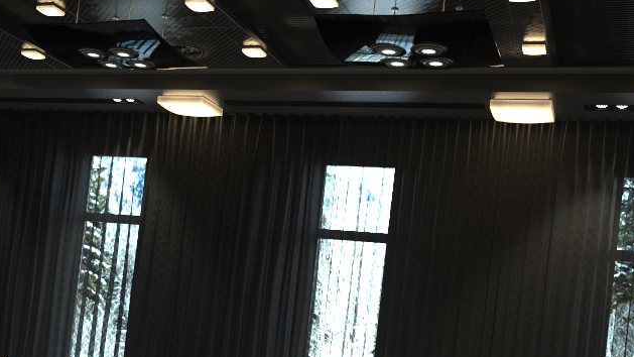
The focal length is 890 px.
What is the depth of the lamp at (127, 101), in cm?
938.2
